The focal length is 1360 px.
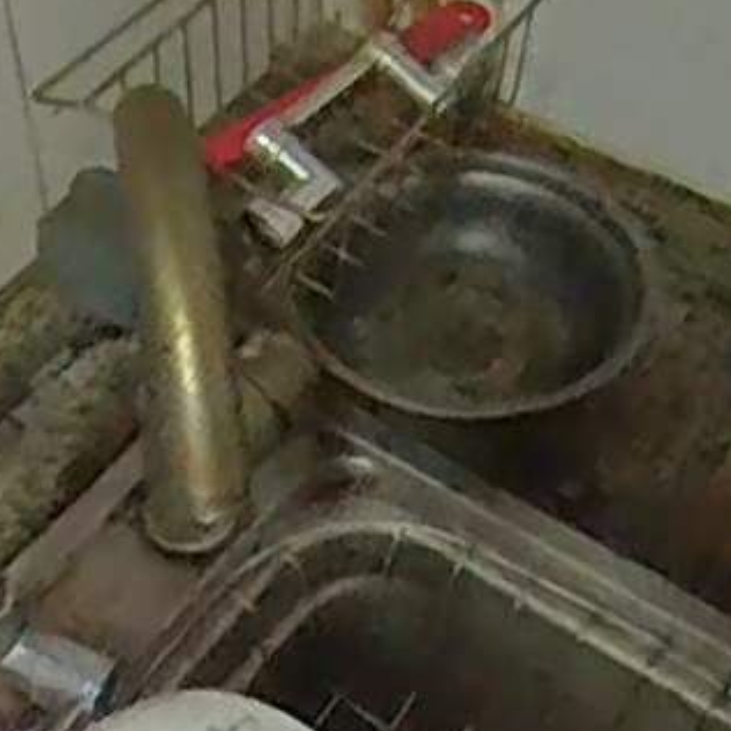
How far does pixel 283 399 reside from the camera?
619 mm

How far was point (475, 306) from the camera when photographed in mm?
748

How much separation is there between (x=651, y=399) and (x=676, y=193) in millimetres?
117

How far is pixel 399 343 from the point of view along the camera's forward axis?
0.744 m

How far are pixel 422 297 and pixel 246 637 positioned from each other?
0.213 metres

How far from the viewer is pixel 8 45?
599mm

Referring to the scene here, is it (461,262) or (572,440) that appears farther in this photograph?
(461,262)

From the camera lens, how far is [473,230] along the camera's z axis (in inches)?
29.36

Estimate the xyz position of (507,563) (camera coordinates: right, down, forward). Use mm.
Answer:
(65, 90, 640)

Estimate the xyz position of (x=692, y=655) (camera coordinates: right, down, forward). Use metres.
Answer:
(0.140, 0.124, 0.608)

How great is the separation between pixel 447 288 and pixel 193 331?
41.5 centimetres

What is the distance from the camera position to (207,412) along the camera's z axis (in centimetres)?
34.6

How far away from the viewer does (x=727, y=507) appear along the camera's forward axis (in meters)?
0.657

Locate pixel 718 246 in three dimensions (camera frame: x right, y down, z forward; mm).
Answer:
(183, -63, 727)

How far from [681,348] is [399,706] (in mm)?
239

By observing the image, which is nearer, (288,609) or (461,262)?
(288,609)

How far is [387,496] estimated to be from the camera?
0.656 meters

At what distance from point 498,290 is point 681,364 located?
0.102 m

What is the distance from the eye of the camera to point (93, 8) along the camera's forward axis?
632mm

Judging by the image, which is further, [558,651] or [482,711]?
[482,711]

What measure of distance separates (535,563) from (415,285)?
18.1 cm
